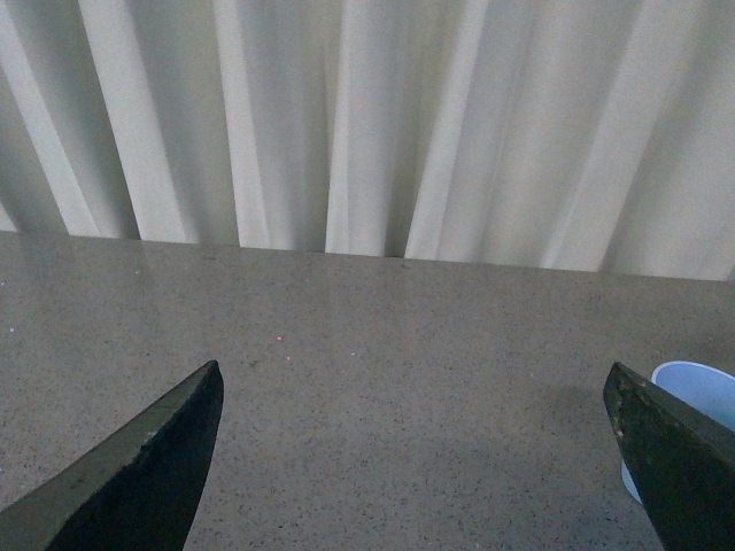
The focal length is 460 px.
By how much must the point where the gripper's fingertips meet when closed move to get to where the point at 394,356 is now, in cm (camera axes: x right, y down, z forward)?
(2.1, 5.9, 39.9)

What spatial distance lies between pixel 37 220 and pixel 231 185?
34.1cm

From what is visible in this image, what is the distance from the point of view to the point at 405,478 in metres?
0.37

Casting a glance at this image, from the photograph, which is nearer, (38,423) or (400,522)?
(400,522)

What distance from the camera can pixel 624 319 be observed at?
1.891 ft

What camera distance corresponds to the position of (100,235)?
69.1 centimetres

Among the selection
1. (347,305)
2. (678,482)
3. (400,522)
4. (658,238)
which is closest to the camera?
(678,482)

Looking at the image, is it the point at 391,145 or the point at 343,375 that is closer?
the point at 343,375

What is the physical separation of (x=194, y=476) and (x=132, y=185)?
0.65m

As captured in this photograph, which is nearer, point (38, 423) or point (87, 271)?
point (38, 423)

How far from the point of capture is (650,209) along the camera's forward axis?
25.33 inches

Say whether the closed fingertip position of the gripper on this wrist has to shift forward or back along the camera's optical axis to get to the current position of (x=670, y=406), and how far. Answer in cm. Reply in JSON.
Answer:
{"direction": "back", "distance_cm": 1.9}

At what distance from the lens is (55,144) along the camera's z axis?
0.60 m

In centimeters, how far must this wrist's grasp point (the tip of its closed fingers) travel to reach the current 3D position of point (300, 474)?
30.9

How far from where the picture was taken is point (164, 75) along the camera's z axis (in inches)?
21.90

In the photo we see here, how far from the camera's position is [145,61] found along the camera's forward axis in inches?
20.91

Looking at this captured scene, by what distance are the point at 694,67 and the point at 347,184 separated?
43.8 centimetres

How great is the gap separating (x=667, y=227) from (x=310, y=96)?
535 millimetres

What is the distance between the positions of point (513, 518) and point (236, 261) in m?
0.48

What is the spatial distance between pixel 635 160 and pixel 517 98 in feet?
0.58

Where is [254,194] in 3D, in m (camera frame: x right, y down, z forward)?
(-0.155, -0.121, 0.631)

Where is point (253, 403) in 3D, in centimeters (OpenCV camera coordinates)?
(-10.8, 11.5, 43.5)

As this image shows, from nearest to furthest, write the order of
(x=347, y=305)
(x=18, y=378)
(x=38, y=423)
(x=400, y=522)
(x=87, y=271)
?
(x=400, y=522)
(x=38, y=423)
(x=18, y=378)
(x=347, y=305)
(x=87, y=271)

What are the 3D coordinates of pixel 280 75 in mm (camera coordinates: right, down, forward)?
(-105, -253, 557)

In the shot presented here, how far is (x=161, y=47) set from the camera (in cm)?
54.0

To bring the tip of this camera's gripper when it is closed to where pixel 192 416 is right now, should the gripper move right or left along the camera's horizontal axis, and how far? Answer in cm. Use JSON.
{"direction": "left", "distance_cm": 4.1}

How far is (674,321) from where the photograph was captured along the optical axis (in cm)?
57.7
